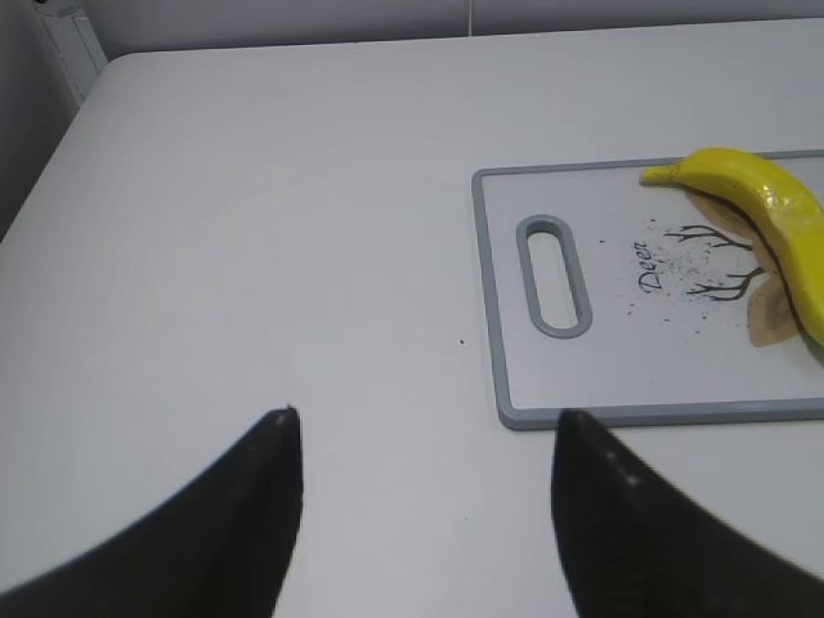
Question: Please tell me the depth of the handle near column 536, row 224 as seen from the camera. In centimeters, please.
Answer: 46.3 centimeters.

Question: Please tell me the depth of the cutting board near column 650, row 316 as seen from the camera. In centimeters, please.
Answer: 40.5 centimeters.

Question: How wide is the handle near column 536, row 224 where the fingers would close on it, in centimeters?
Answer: I'd estimate 4.0 centimeters.

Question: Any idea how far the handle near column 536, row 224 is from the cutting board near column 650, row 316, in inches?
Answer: approx 4.2 inches

